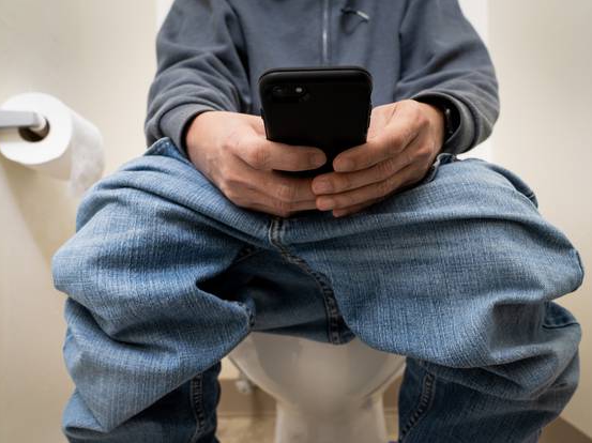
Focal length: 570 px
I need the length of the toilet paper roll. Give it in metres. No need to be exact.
0.14 m, roughly.
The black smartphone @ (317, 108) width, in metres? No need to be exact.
Maybe 0.07 m.
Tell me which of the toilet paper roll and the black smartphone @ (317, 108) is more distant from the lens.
The toilet paper roll lies farther out.
